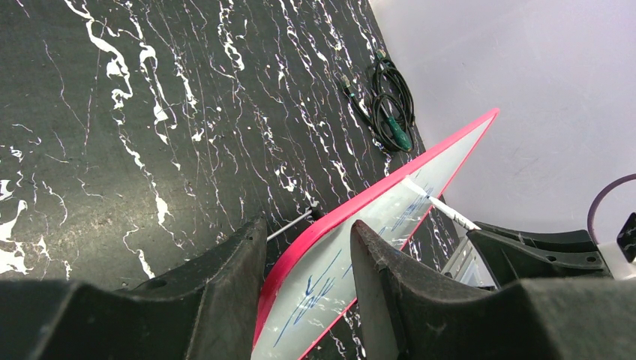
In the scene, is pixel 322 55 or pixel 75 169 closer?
pixel 75 169

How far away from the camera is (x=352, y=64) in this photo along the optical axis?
0.709 metres

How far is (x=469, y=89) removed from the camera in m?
0.806

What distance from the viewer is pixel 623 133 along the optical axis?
25.62 inches

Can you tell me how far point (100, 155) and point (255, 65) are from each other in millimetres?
266

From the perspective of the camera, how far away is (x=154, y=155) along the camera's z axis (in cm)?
34.6

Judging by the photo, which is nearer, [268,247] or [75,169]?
[75,169]

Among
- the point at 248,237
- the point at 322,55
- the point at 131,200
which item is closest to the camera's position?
the point at 248,237

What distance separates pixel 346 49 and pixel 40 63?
560 mm

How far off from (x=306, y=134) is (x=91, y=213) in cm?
32.8

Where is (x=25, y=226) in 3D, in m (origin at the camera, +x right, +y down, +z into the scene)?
(-0.231, 0.035, 0.257)

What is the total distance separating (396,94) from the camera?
83.1 cm

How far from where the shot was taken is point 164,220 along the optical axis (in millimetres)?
337

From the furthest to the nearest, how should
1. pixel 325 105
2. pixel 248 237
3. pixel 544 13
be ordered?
pixel 544 13 > pixel 325 105 > pixel 248 237

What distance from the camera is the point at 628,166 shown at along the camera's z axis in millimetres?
658

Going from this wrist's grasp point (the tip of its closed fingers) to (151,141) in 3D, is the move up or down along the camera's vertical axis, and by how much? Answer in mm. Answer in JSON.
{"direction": "up", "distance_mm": 63}

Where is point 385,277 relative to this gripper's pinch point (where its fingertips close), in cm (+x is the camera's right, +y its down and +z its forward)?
(2.1, 0.6, -6.7)

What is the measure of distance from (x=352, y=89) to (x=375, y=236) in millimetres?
609

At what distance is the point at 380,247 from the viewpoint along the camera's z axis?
0.341ft

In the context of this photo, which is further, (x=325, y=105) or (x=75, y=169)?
(x=325, y=105)

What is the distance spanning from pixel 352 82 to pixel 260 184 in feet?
1.198

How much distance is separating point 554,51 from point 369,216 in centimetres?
76.9

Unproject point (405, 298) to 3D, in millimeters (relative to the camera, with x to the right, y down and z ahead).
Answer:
(18, 22, 61)

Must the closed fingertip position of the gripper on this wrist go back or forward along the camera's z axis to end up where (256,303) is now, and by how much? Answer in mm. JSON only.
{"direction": "back", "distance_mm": 28}

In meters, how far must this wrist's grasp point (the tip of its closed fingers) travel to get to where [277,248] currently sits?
0.294

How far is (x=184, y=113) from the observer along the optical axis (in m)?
0.385

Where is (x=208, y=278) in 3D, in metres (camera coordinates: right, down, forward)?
(-0.025, 0.023, 0.078)
